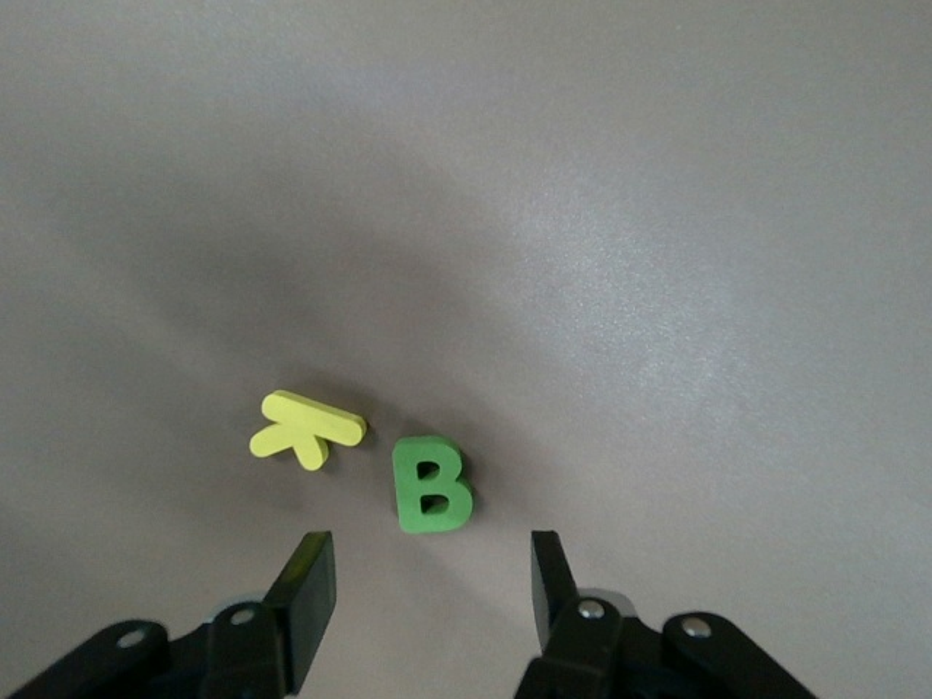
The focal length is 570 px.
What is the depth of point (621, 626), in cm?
10.9
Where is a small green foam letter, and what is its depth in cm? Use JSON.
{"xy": [431, 488], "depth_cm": 18.4}
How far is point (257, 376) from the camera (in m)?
0.185
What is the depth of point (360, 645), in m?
0.200
